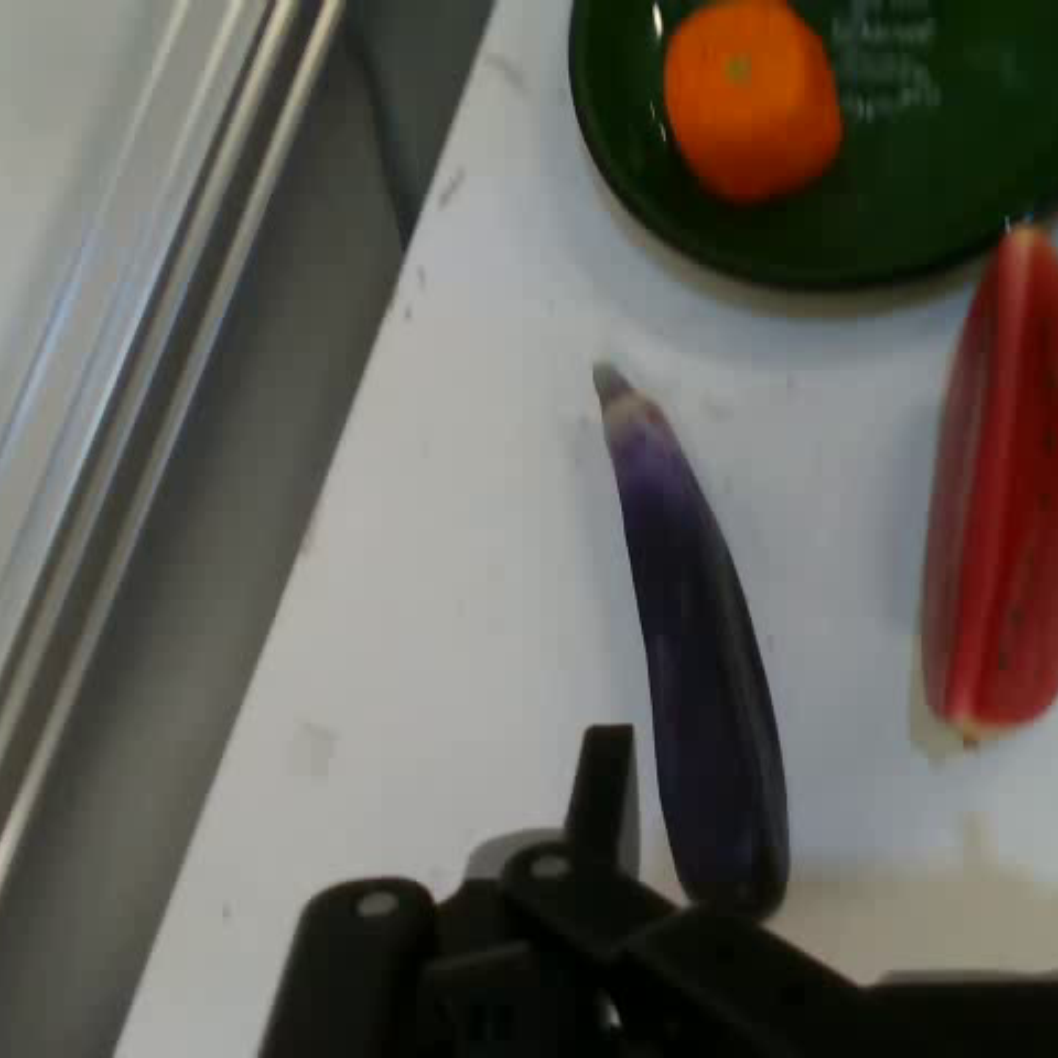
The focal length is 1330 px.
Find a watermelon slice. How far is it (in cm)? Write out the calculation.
Location: (1021, 488)
Edges: (991, 731), (1052, 243)
Size in the image = √((1052 − 991)² + (731 − 243)²) = 492 px
Real size ≈ 14.8 cm
Depth = focal length × real size ÷ size in the image = 1330 × 14.8 ÷ 492 = 40.0 cm
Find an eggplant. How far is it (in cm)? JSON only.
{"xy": [695, 640], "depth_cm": 45.5}
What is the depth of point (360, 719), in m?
0.524
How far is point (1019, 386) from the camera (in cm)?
39.5
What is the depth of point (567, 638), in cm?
50.3
